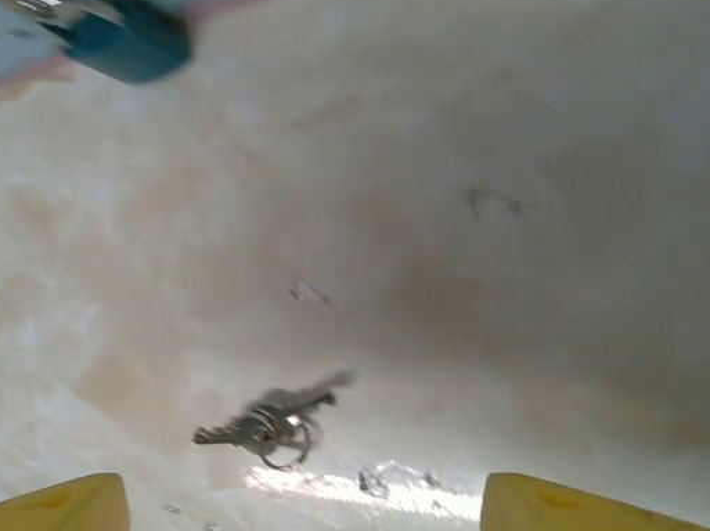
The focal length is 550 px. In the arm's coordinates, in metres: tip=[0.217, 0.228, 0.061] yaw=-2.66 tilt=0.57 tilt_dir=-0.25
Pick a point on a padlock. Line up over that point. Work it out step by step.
Padlock: at (129, 40)
Going straight down, the gripper lands at: (391, 417)
Error right in the picture ≈ -0.063 m
Error up in the picture ≈ 0.096 m
Picture right, in the arm's axes = (cos(yaw), sin(yaw)) = (cos(-2.66), sin(-2.66)) = (-0.886, -0.463)
Picture up, in the arm's axes = (-sin(yaw), cos(yaw)) = (0.463, -0.886)
Move = error right × picture right + error up × picture up = -0.063 × (-0.886, -0.463) + 0.096 × (0.463, -0.886) = (0.100, -0.056) m
New position = tip + move = (0.217, 0.228) + (0.100, -0.056) = (0.317, 0.172) m
Length of the move = √(0.100² + (-0.056)²) = 0.115 m
Lined up already (within 0.02 m)? 0.115 ≥ 0.02, so no
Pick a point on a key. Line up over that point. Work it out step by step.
Key: at (270, 425)
Going straight down, the gripper lands at: (391, 417)
Error right in the picture ≈ -0.035 m
Error up in the picture ≈ -0.007 m
Picture right, in the arm's axes = (cos(yaw), sin(yaw)) = (cos(-2.66), sin(-2.66)) = (-0.886, -0.463)
Picture up, in the arm's axes = (-sin(yaw), cos(yaw)) = (0.463, -0.886)
Move = error right × picture right + error up × picture up = -0.035 × (-0.886, -0.463) + (-0.007) × (0.463, -0.886) = (0.028, 0.022) m
New position = tip + move = (0.217, 0.228) + (0.028, 0.022) = (0.245, 0.250) m
Length of the move = √(0.028² + 0.022²) = 0.036 m
Lined up already (within 0.02 m)? 0.036 ≥ 0.02, so no
